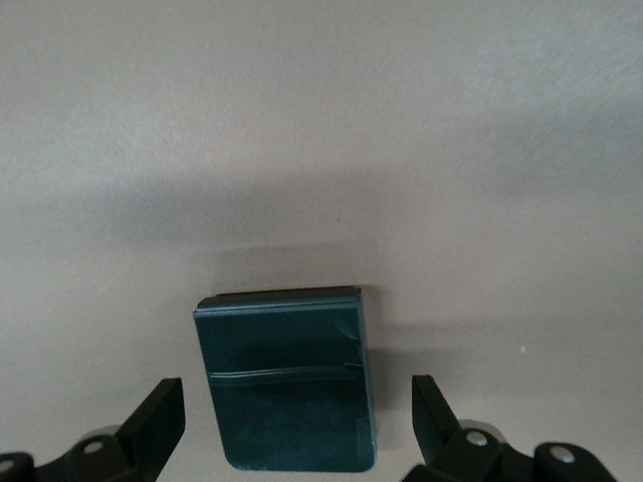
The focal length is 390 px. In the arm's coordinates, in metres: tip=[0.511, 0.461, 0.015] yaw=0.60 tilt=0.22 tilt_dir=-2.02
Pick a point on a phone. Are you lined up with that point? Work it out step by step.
Phone: pixel (285, 380)
Going straight down, the gripper lands at: (298, 384)
Gap right in the image ≈ -0.004 m
Gap up in the image ≈ 0.003 m
Image right, in the arm's axes = (cos(yaw), sin(yaw)) = (cos(0.60), sin(0.60)) = (0.825, 0.565)
Image up, in the arm's axes = (-sin(yaw), cos(yaw)) = (-0.565, 0.825)
Move = gap right · image right + gap up · image up = -0.004 · (0.825, 0.565) + 0.003 · (-0.565, 0.825) = (-0.005, 0.000) m
New position = tip + move = (0.511, 0.461) + (-0.005, 0.000) = (0.506, 0.461) m
Length of the move = √((-0.005)² + 0.000²) = 0.005 m
Lined up (within 0.02 m)? 0.005 < 0.02, so yes
